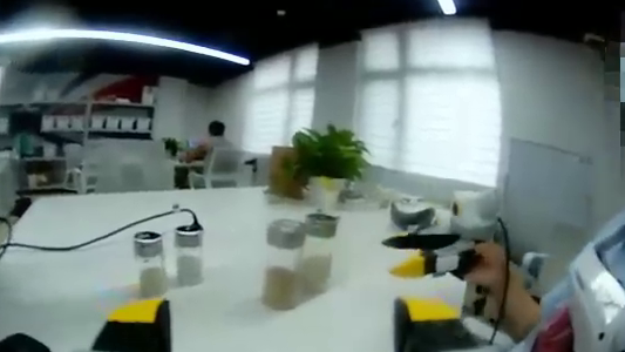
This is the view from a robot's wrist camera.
Which one is deeper in the image, the seasoning bottle at x=285, y=235 or the potted plant at x=327, y=161?
Answer:
potted plant
Estimate the potted plant at x=327, y=161's real width, not how big it looks in the image. Use cm.
Answer:
33.2
